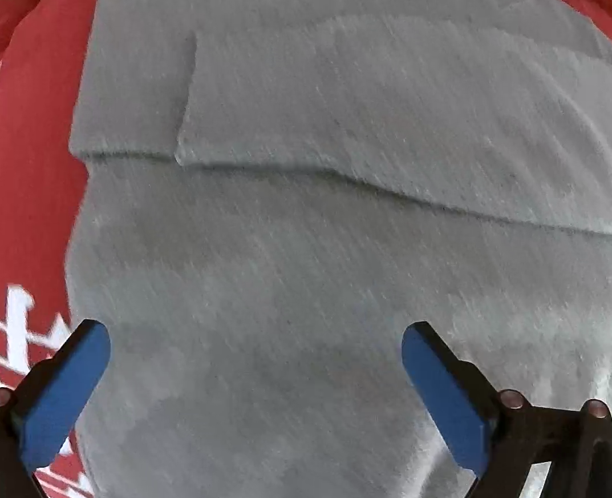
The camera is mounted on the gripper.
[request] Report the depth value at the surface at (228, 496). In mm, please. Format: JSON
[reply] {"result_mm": 157}
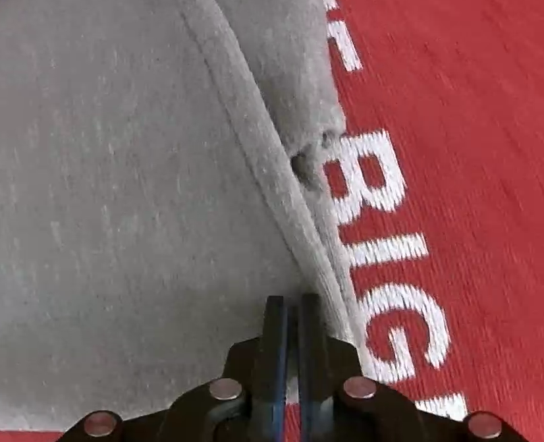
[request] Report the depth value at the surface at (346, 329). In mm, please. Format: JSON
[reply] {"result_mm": 124}
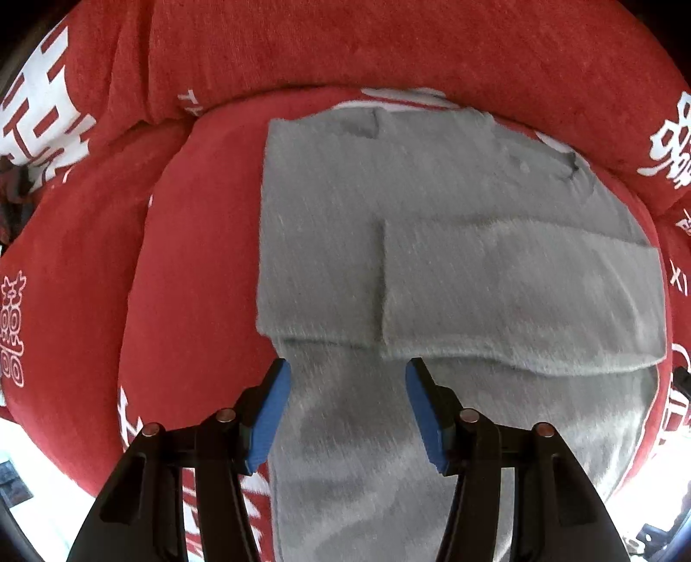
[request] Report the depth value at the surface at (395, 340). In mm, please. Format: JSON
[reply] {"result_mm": 143}
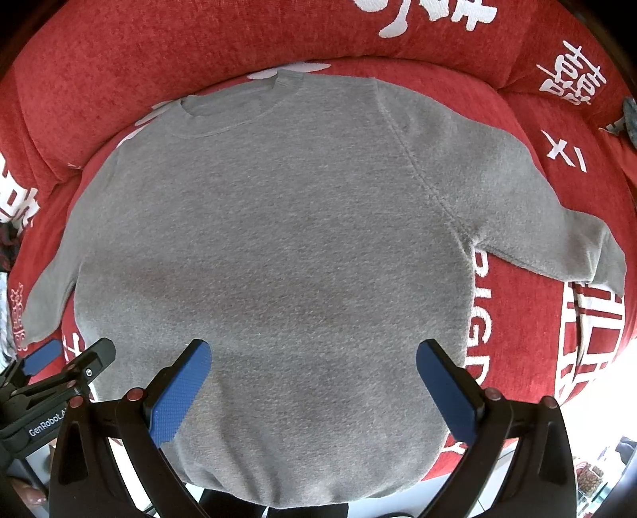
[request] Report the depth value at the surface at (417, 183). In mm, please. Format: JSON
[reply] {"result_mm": 182}
